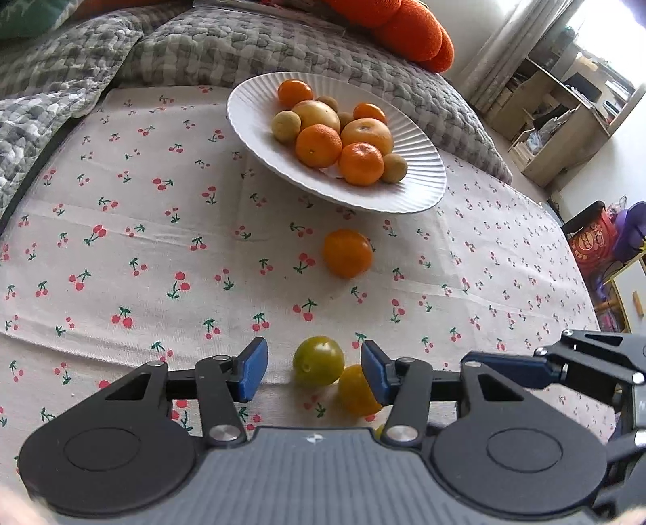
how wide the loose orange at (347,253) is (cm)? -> roughly 3.5cm
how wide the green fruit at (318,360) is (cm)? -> roughly 2.9cm
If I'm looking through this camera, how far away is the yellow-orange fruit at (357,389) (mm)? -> Depth: 158mm.
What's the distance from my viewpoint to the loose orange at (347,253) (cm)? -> About 20.1cm from the camera.
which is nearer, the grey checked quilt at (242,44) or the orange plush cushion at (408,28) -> The closer one is the grey checked quilt.
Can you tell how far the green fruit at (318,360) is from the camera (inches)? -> It's about 6.1in away.
